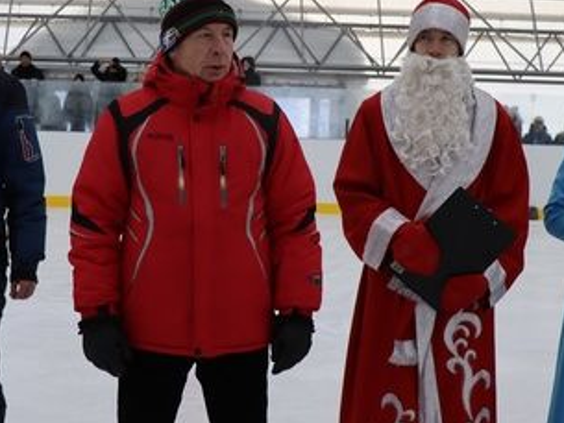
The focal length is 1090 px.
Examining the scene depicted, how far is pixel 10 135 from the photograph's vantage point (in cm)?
270

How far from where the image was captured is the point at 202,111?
2.21 metres

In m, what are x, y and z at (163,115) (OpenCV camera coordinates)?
(-0.24, -0.20, 2.20)

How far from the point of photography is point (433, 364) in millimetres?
2478

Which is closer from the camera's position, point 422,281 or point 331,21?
point 422,281

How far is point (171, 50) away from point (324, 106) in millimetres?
10300

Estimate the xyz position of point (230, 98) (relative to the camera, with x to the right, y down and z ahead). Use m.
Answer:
(-0.11, -0.23, 2.24)

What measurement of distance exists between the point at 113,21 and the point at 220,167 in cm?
1631

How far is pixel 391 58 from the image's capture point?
63.8ft

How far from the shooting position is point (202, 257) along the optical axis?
7.16ft

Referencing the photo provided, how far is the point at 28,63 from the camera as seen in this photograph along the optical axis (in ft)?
42.7

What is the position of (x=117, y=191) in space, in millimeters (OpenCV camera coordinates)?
(-335, -41, 2200)

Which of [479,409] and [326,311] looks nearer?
[479,409]

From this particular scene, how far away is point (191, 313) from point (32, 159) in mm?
773

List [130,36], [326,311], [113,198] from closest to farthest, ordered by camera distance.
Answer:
[113,198]
[326,311]
[130,36]

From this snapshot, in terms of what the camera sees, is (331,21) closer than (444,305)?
No

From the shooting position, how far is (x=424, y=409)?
2472 mm

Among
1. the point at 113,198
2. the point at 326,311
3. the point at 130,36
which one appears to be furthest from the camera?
the point at 130,36

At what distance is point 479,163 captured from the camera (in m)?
2.47

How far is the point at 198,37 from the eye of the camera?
220cm

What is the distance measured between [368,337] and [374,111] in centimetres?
52

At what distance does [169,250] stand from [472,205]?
659 mm

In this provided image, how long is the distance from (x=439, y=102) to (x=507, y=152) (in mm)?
197
